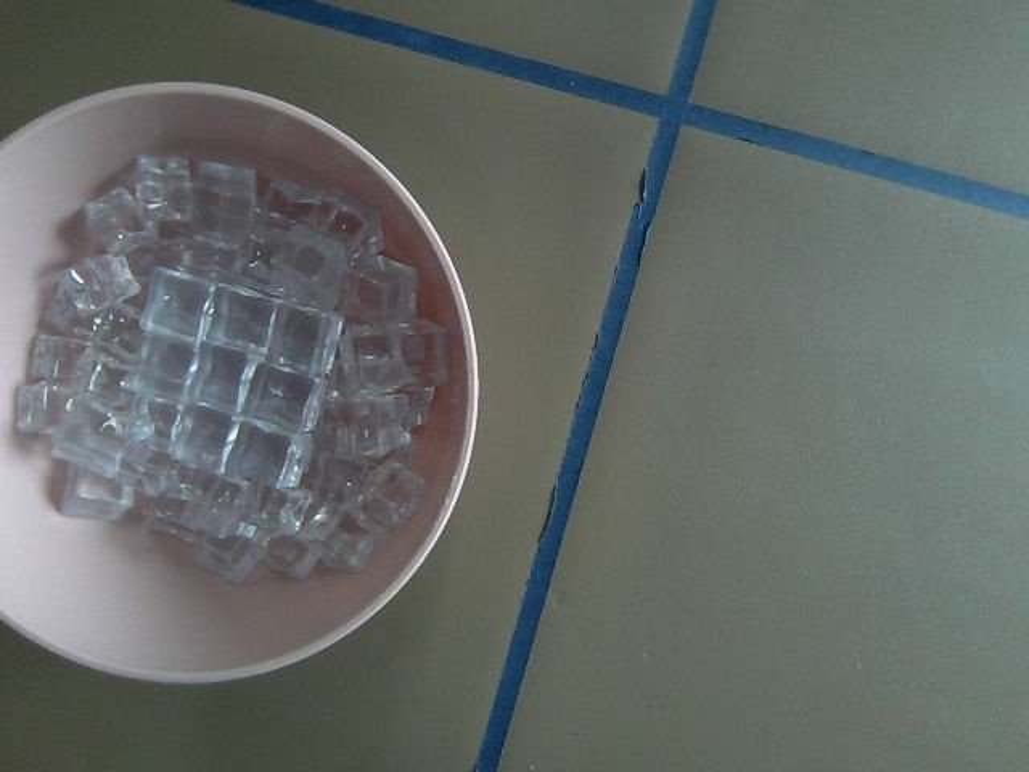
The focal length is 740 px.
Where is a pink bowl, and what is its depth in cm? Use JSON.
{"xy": [116, 599], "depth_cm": 28.8}
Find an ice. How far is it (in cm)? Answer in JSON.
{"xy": [94, 497], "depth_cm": 29.9}
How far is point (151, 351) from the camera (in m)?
0.29
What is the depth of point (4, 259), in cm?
28.0
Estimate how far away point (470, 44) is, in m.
0.34
